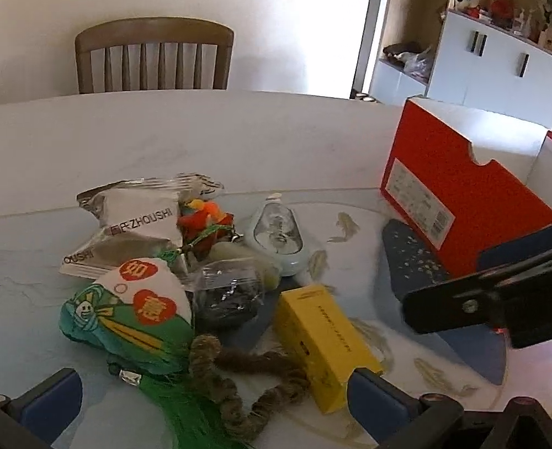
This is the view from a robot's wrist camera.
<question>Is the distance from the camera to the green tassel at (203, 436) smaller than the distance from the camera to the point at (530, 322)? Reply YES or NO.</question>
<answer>NO</answer>
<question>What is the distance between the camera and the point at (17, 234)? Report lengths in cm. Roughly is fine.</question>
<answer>29</answer>
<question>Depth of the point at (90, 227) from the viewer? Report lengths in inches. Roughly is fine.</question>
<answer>12</answer>
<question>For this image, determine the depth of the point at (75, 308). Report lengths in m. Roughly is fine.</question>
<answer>0.20</answer>
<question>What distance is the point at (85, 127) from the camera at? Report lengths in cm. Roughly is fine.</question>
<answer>46</answer>
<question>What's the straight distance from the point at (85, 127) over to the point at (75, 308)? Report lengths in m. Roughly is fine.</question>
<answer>0.33</answer>
